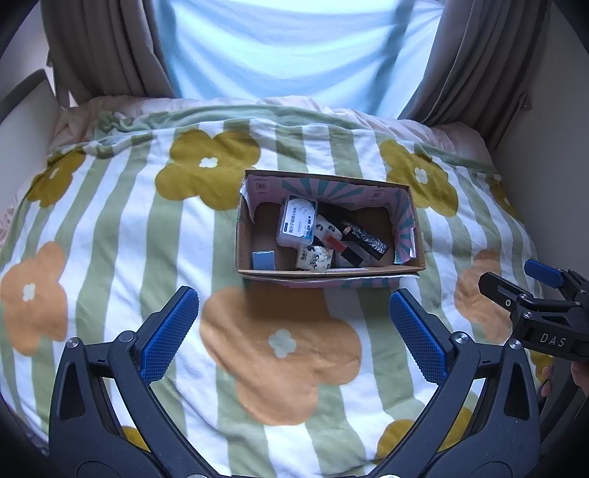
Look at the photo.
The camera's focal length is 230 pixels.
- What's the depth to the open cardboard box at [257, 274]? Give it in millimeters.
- 322 mm
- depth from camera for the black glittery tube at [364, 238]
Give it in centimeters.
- 41.0 cm
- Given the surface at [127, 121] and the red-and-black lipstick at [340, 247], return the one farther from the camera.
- the surface at [127, 121]
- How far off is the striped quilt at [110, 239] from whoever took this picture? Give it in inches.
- 14.1 in
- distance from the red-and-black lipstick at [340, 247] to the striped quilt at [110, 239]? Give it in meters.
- 0.469 m
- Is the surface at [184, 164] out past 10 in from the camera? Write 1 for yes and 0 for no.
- 1
